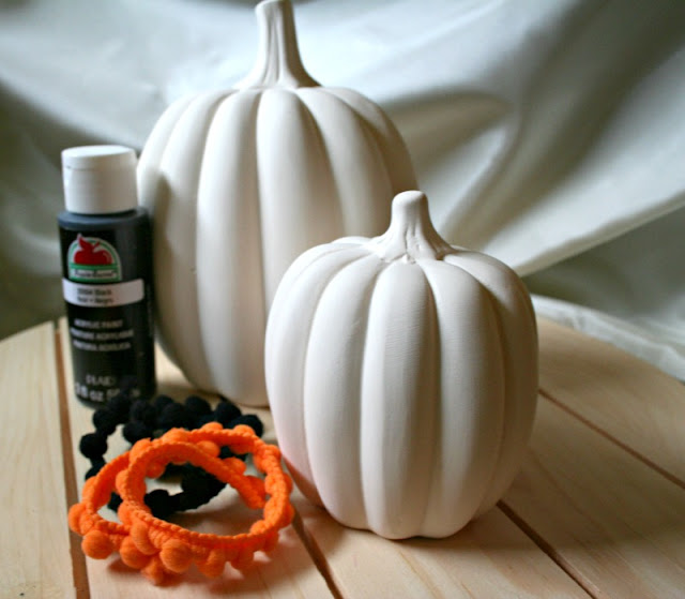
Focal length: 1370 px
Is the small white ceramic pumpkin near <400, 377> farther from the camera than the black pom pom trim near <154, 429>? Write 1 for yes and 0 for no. 0
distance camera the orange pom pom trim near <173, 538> The orange pom pom trim near <173, 538> sits 0.494 meters from the camera.
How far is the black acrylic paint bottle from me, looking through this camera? The distance from the camera to the black acrylic paint bottle is 0.604 meters.
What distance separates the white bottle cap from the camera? The white bottle cap sits 0.595 meters from the camera.
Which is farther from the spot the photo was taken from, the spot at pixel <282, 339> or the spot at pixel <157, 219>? Measured from the camera, the farther of the spot at pixel <282, 339> and the spot at pixel <157, 219> is the spot at pixel <157, 219>.
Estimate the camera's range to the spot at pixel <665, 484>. Relative to the camera, the spot at pixel <665, 484> sits at a depth of 0.564 meters.
